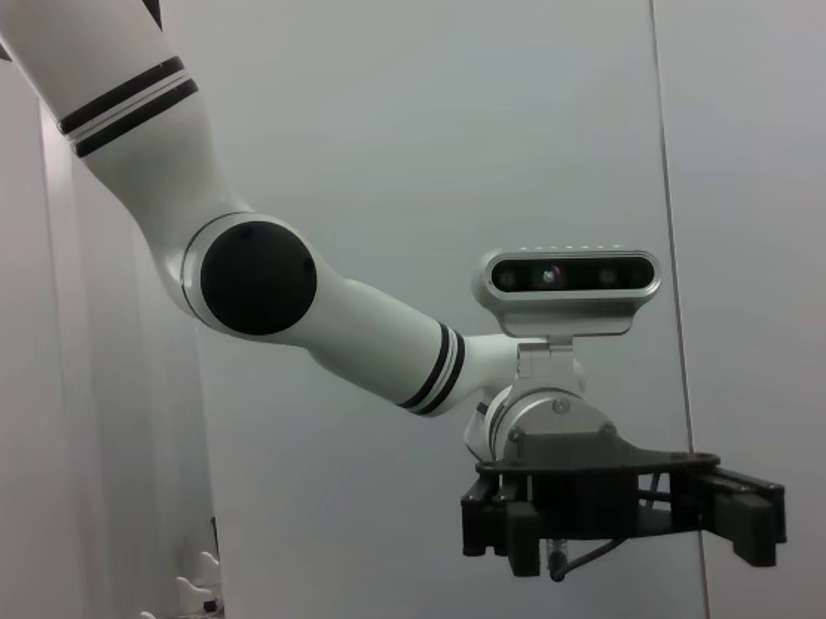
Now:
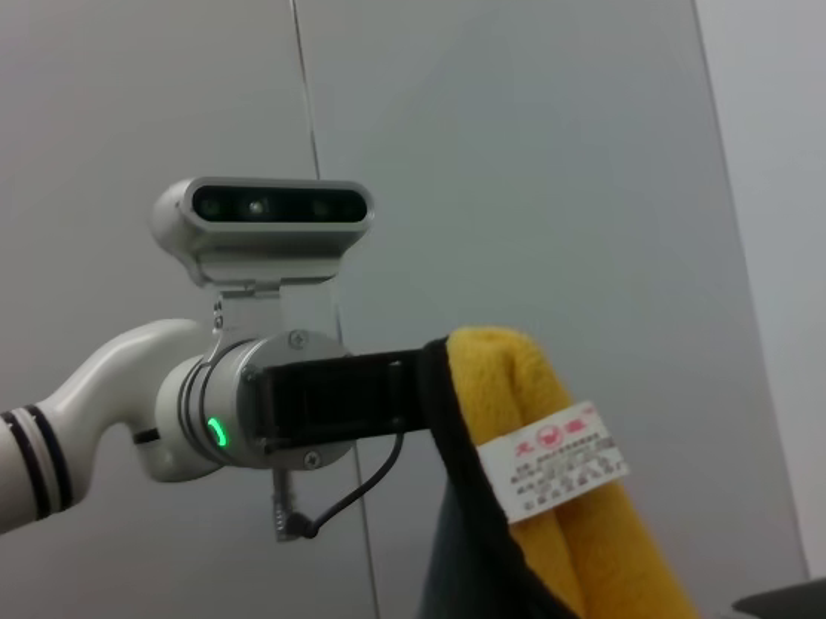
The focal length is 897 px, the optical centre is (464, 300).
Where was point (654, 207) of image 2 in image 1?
out of view
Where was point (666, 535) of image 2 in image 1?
out of view
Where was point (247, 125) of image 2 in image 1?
out of view
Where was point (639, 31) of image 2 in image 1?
out of view
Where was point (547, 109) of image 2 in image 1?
out of view
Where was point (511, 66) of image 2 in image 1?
out of view
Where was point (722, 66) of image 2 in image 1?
out of view
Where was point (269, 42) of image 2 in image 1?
out of view
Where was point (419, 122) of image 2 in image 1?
out of view
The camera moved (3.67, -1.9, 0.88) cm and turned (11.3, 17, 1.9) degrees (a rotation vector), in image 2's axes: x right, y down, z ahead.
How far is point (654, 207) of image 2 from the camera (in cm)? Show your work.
In image 1: out of view, so can't triangulate
Depth ≈ 87.4 cm
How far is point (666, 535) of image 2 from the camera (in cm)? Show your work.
In image 1: out of view, so can't triangulate
Depth ≈ 80.5 cm
